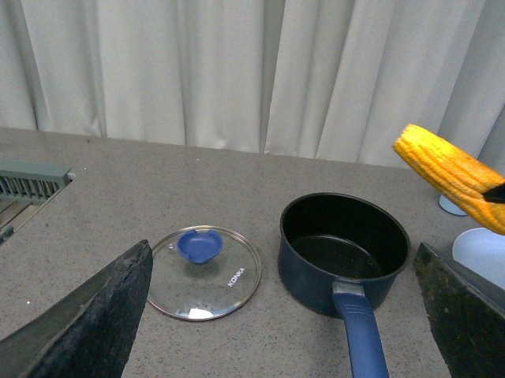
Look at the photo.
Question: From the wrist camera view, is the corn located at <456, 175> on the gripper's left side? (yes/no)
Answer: No.

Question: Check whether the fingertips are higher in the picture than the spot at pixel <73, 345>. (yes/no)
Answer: Yes.

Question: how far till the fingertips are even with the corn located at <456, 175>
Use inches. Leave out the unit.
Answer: 9

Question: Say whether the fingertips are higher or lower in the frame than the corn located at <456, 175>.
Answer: Lower.

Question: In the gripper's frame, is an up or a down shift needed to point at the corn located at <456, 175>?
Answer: down

